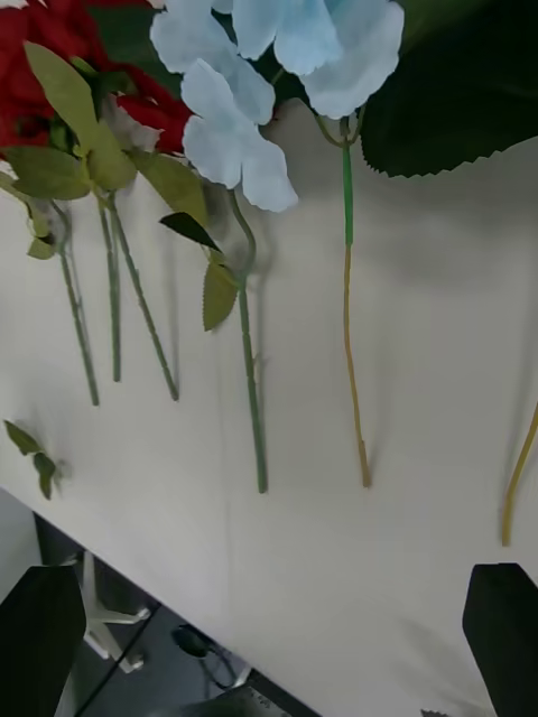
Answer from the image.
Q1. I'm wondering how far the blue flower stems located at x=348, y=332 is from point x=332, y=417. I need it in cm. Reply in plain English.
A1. It comes to 6.2 centimeters.

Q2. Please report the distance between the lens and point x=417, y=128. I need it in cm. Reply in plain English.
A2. Estimated at 20.3 centimeters.

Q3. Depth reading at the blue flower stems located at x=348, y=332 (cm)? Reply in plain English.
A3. Close to 26.6 centimeters.

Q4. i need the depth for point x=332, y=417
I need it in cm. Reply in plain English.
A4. I'd say 29.5 centimeters.

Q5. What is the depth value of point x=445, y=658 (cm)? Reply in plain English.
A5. Roughly 28.3 centimeters.

